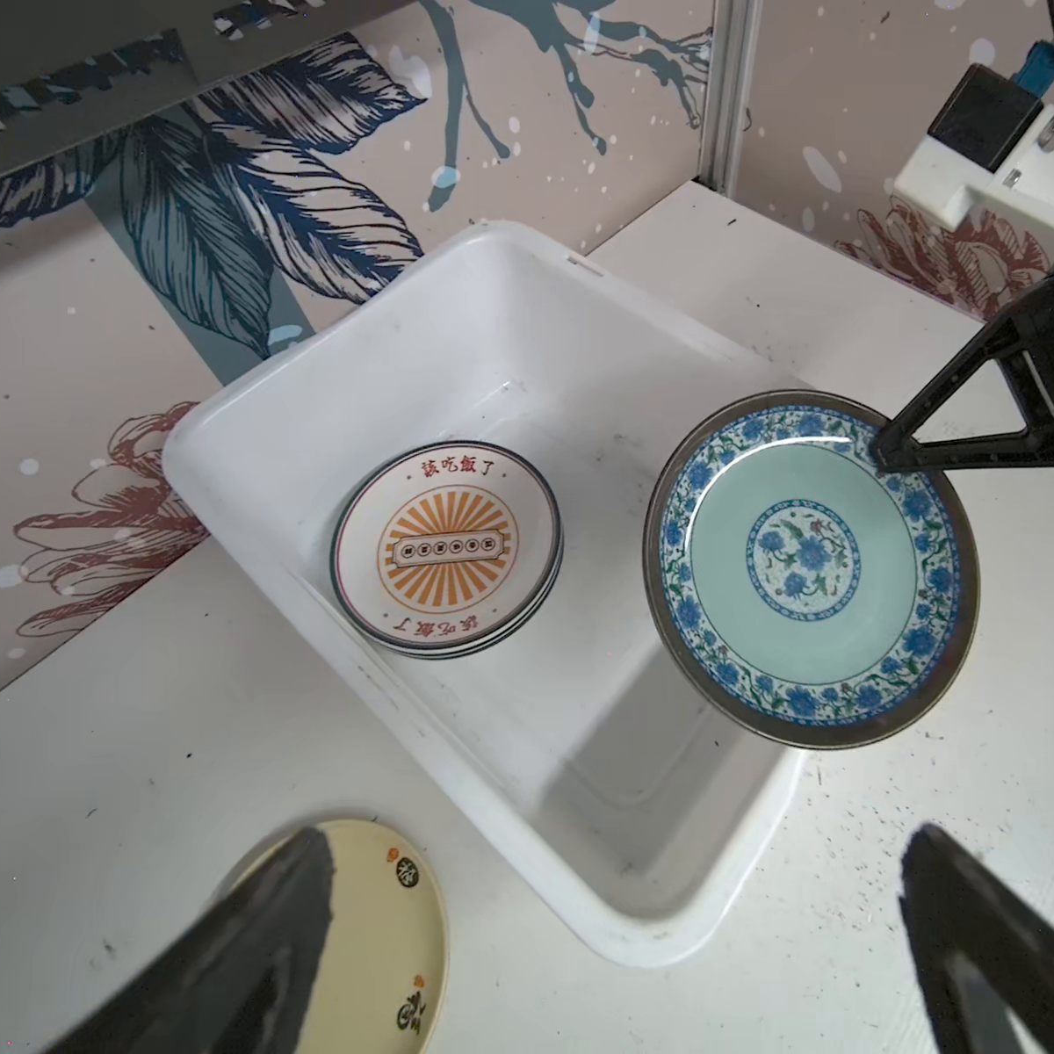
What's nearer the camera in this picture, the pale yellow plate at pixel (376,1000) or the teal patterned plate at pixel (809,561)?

the teal patterned plate

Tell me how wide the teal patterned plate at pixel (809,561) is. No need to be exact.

15 cm

